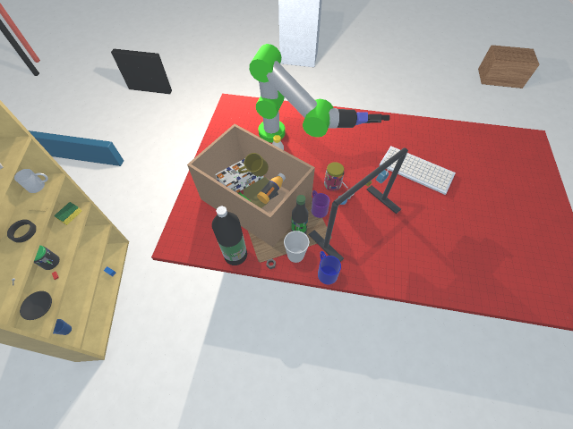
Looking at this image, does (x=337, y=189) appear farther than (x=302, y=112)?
Yes

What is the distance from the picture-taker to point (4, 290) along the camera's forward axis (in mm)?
1225

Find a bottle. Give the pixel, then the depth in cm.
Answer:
(229, 236), 100.9 cm

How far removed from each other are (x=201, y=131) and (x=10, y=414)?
2117 mm

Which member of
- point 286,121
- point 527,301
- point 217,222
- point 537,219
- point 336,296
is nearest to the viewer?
point 217,222

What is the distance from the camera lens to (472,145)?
1513 millimetres

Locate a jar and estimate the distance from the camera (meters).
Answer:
(334,176), 1.291 meters

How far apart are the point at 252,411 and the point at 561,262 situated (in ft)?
4.976

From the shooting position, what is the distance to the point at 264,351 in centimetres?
179.1

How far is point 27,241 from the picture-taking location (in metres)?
1.333

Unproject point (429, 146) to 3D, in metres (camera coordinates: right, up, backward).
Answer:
(0.666, 0.319, -1.511)

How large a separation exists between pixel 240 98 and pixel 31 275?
130.3 centimetres

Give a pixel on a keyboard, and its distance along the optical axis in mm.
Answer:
[422, 172], 1408 mm

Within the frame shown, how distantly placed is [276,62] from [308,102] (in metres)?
0.201

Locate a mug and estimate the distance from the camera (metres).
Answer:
(254, 164), 1.246 metres

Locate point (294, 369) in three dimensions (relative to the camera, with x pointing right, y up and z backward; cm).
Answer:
(4.1, -83.6, -174.3)

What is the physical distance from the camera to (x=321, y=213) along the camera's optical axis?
1274 mm

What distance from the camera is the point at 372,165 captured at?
1.449 meters

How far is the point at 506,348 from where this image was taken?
1797mm

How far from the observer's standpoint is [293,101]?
1218mm

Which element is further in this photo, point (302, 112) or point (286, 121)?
point (286, 121)
